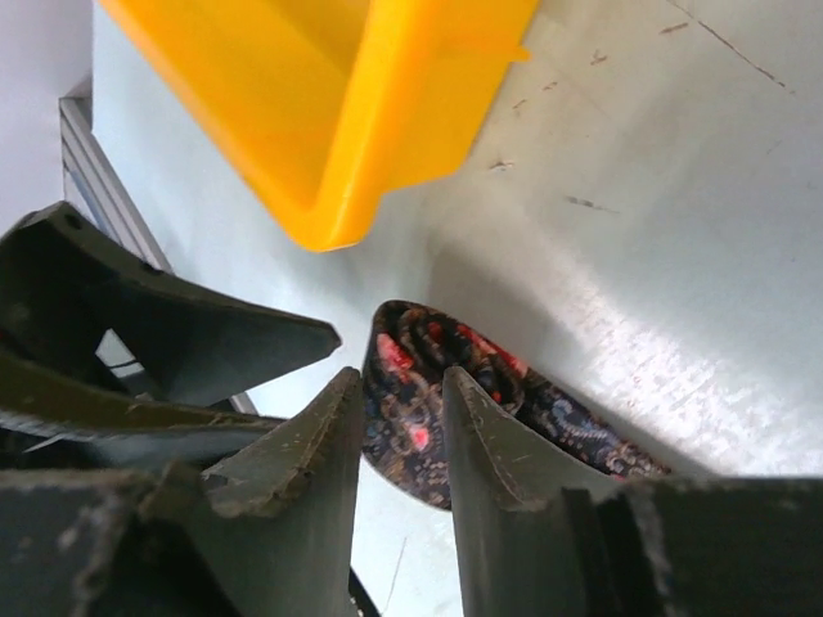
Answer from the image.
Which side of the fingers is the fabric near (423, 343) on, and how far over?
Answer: 0.3 inches to the right.
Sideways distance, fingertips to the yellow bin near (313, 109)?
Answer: 1.2 inches to the left.
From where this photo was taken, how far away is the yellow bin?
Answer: 7.5 inches.
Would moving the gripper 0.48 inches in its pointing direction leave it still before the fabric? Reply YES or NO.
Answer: YES.
